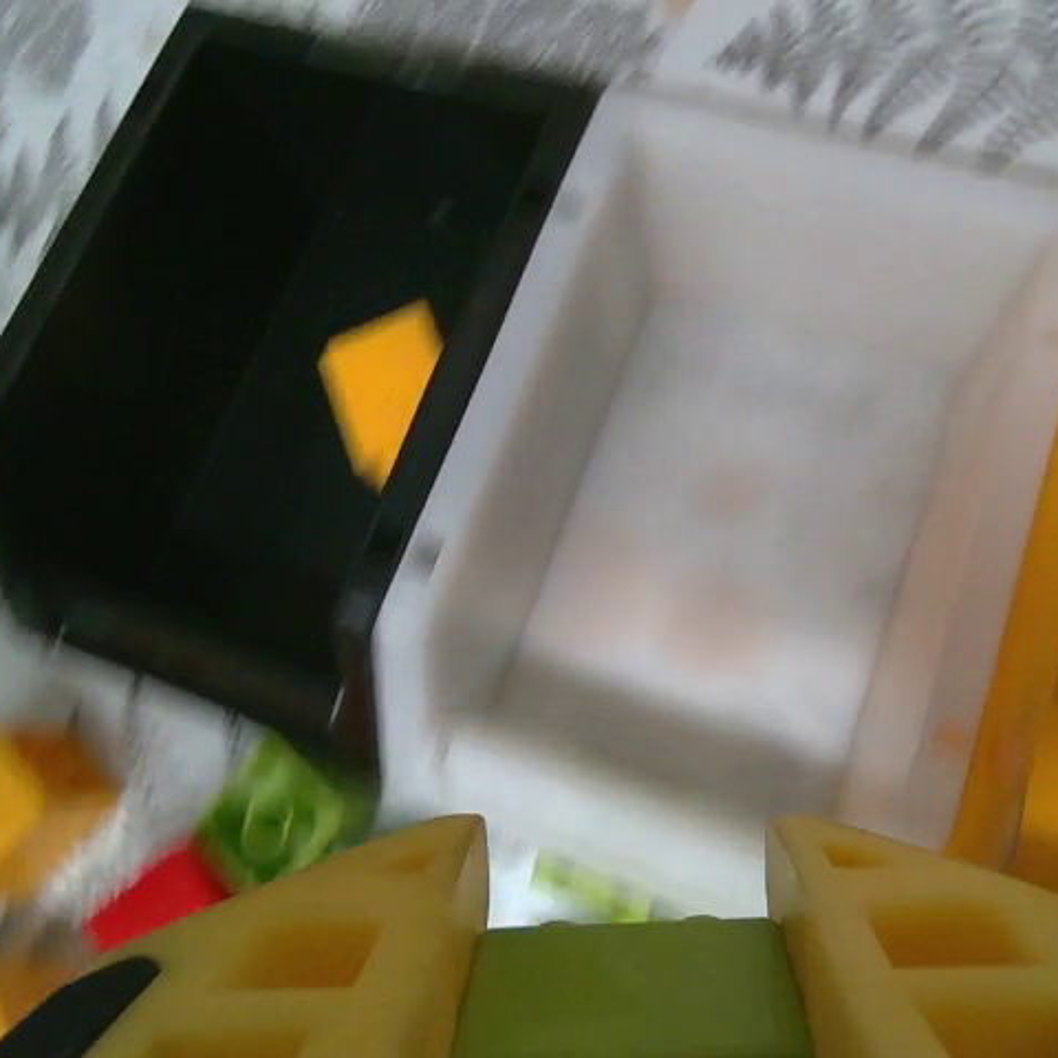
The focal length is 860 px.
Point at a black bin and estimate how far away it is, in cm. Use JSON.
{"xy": [170, 419], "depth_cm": 26.1}
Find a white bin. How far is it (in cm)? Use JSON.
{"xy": [754, 574], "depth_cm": 25.1}
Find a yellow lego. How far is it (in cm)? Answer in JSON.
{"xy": [380, 386], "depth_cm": 24.5}
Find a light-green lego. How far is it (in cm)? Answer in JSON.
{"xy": [622, 1010], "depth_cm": 7.0}
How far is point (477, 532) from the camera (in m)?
0.191
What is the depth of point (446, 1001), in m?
0.068
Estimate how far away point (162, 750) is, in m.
0.260
